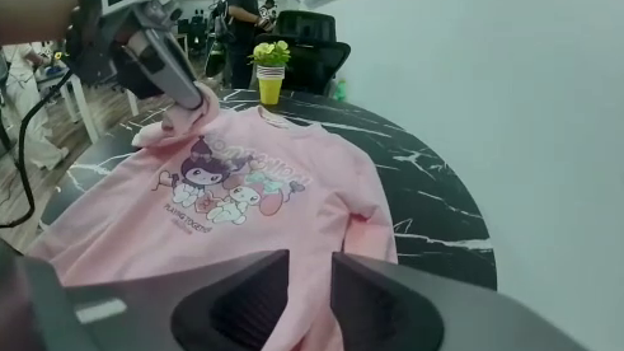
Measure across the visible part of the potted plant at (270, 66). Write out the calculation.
Physical span ≈ 16.2 cm
Endpoints: (267, 44), (277, 103)
Span in pixels = sqrt((277 - 267)^2 + (103 - 44)^2) = 60 px
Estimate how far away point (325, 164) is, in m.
0.279
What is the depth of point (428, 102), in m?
0.755
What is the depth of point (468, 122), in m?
0.571
